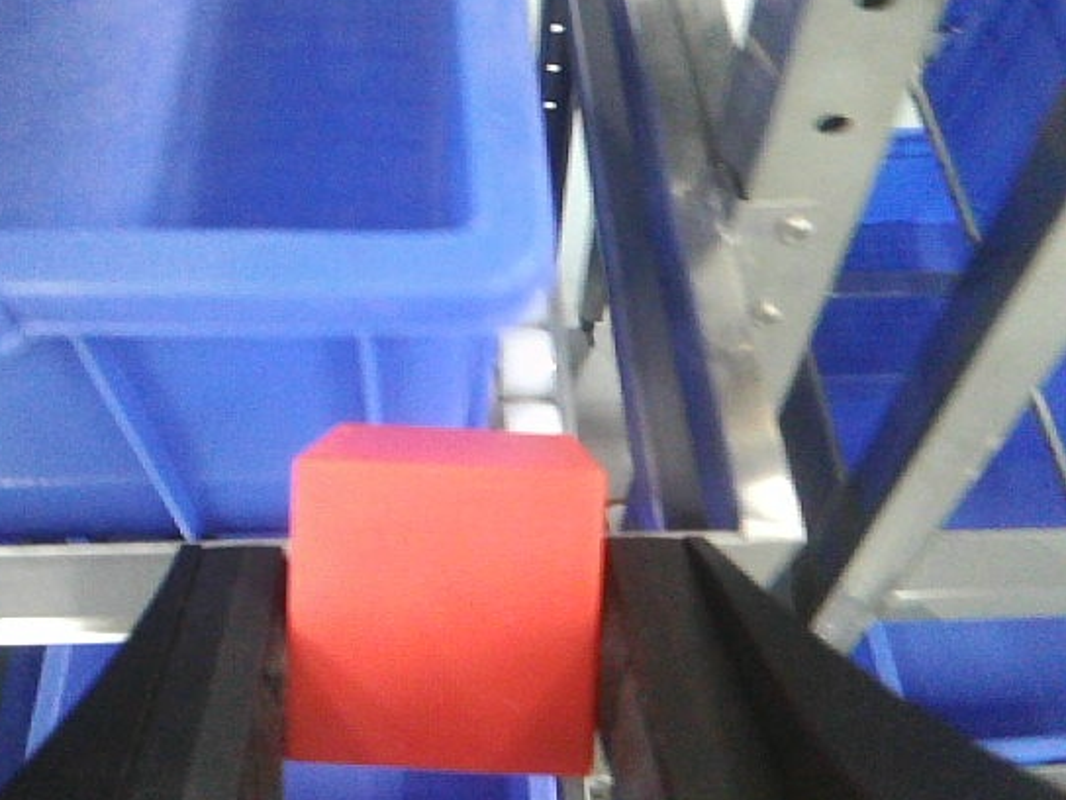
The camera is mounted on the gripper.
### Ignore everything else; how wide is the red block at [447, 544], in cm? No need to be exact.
roughly 3 centimetres

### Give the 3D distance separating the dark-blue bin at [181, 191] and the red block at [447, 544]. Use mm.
roughly 372 millimetres

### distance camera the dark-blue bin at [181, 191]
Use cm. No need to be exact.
roughly 44 centimetres

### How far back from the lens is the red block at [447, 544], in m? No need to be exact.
roughly 0.10 metres

